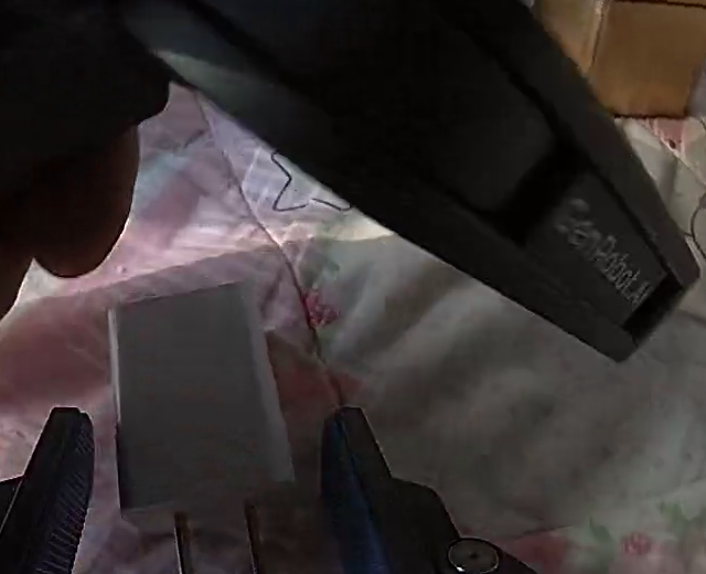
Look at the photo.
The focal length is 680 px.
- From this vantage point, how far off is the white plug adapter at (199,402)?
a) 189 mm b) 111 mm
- b)
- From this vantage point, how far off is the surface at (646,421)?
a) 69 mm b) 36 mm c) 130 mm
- c)
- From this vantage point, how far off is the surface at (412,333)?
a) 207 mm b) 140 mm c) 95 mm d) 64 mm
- b)
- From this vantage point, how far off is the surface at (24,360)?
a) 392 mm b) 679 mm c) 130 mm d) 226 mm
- c)
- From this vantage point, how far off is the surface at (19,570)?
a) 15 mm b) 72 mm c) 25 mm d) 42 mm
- b)
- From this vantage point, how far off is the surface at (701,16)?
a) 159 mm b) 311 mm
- a)
